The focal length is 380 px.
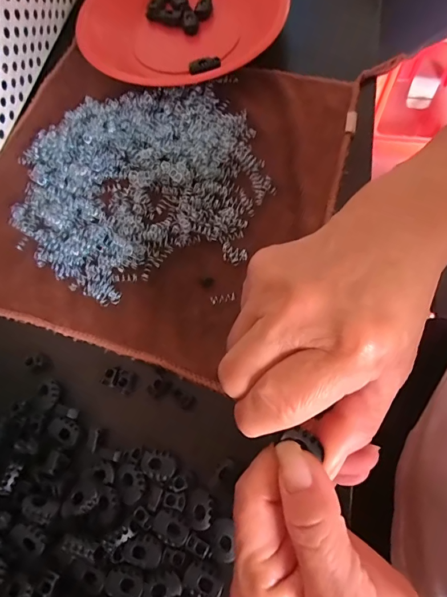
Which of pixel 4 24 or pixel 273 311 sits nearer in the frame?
pixel 273 311

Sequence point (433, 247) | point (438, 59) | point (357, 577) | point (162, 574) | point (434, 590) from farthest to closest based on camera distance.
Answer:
point (438, 59)
point (434, 590)
point (162, 574)
point (433, 247)
point (357, 577)

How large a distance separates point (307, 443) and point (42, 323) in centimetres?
20.9

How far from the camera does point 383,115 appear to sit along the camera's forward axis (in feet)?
4.076

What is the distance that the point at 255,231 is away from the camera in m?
0.290

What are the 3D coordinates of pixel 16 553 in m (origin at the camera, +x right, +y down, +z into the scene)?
(-0.117, 0.144, 0.218)

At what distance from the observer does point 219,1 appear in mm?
381

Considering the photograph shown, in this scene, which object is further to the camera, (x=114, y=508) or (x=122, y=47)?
(x=122, y=47)

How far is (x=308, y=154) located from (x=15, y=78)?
27.0cm

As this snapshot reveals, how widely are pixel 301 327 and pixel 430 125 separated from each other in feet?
4.590

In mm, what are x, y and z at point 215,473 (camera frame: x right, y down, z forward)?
(-5, 106, 233)

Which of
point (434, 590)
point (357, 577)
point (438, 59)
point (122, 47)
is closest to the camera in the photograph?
point (357, 577)

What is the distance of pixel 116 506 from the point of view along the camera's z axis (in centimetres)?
22.9

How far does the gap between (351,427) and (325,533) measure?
0.043 metres

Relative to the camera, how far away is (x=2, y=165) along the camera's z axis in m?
0.347

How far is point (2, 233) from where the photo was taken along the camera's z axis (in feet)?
1.030

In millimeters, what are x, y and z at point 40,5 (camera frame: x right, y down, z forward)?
(-170, -270, 356)

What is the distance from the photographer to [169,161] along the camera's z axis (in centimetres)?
30.9

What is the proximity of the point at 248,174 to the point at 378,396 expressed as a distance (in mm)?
203

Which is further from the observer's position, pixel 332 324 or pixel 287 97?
pixel 287 97

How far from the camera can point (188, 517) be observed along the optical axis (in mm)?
224

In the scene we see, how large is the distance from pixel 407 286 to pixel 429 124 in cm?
136.0

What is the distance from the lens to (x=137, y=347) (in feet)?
0.879
